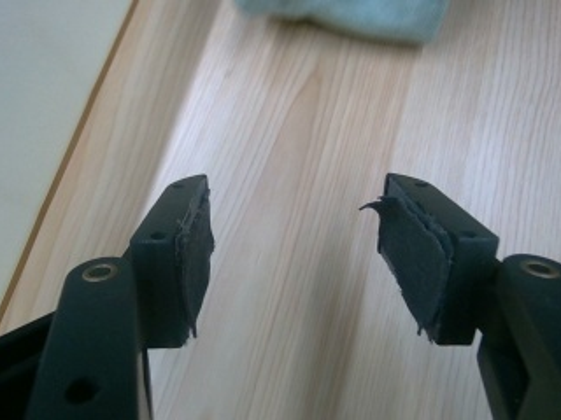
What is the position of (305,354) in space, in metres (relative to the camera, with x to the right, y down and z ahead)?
(0.009, 0.051, 0.134)

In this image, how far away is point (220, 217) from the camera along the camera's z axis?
151 millimetres

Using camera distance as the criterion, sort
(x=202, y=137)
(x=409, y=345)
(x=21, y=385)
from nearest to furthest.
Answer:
1. (x=21, y=385)
2. (x=409, y=345)
3. (x=202, y=137)

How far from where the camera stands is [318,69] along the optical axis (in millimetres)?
166

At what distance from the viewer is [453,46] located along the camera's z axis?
162 mm

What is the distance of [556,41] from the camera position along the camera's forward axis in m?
0.157

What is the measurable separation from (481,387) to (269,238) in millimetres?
87

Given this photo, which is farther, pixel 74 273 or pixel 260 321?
pixel 260 321

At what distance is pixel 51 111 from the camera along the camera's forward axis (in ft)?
0.485

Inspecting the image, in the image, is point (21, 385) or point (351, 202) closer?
point (21, 385)

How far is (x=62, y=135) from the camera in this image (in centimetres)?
15.8

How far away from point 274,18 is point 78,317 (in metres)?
0.160

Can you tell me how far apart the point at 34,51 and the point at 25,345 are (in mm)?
112

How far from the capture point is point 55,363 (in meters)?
0.052

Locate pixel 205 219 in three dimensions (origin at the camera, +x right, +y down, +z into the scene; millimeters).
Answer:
(-20, 3, 100)

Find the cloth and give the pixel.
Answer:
(344,16)

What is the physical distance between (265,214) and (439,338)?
0.083 meters

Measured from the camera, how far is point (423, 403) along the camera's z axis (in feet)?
0.413
